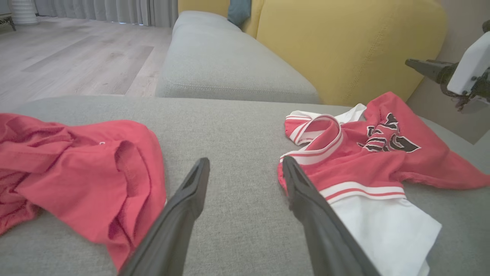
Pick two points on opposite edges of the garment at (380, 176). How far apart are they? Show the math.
True size: about 23.5 cm
Opposite edges: (304, 111), (440, 228)
Apparent size = sqrt((440 - 304)^2 + (228 - 111)^2) = 179 px
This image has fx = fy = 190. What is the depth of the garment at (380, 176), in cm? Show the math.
Depth = focal length * true size / apparent size = 190 * 23.5 / 179 = 24.9 cm
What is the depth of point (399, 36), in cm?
51.4
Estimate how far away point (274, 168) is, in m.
0.242
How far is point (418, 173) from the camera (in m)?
0.250
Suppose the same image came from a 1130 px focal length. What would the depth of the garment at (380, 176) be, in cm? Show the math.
Depth = focal length * true size / apparent size = 1130 * 23.5 / 179 = 148.4 cm
